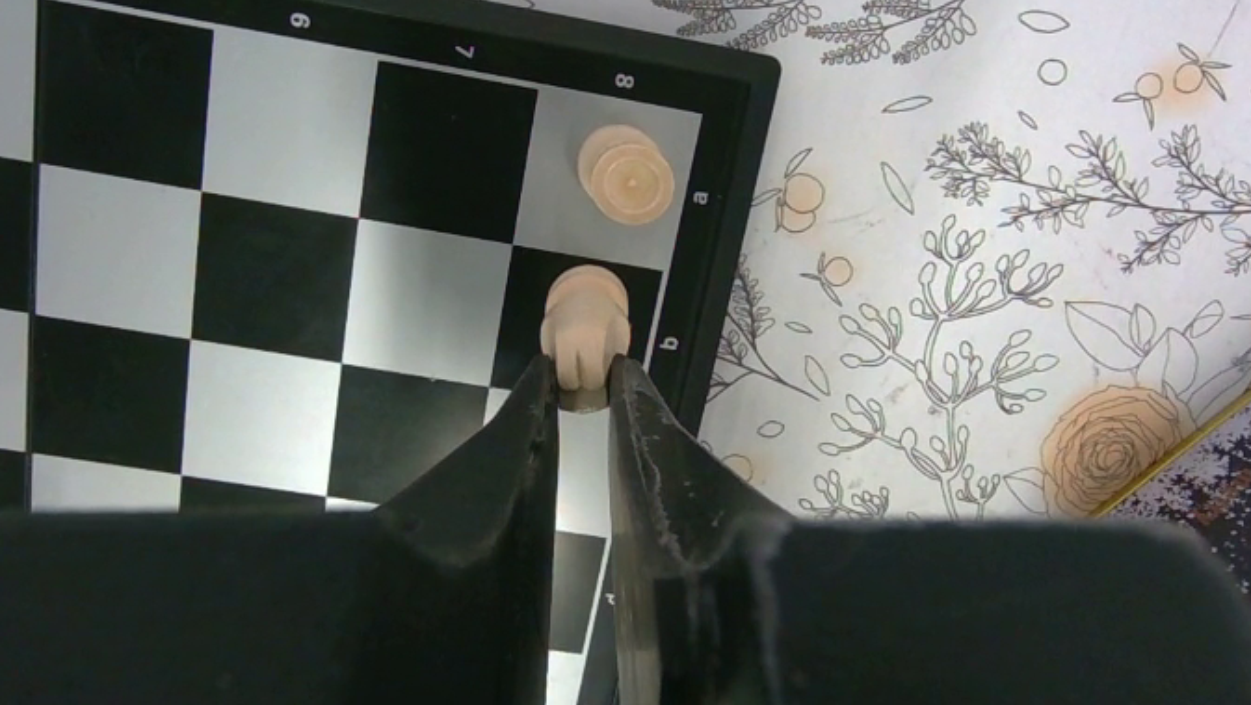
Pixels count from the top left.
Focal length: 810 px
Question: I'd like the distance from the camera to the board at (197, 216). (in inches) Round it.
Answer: Depth: 6 inches.

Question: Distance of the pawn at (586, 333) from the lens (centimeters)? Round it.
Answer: Estimated at 14 centimeters.

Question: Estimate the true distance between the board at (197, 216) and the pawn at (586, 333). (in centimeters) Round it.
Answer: That's roughly 8 centimeters.

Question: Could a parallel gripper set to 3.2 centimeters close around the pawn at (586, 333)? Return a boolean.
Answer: True

